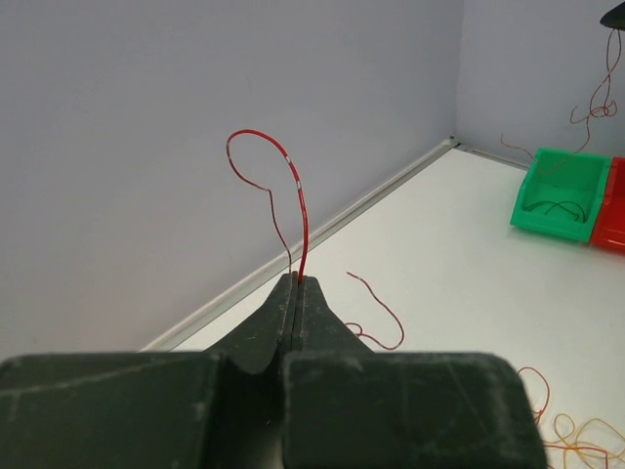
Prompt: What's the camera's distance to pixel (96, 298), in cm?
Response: 56.1

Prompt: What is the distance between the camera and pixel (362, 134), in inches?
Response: 30.4

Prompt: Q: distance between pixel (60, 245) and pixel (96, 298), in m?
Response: 0.102

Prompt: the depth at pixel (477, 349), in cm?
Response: 53.8

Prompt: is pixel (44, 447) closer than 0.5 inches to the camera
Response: no

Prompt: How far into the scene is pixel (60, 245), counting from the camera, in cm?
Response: 49.8

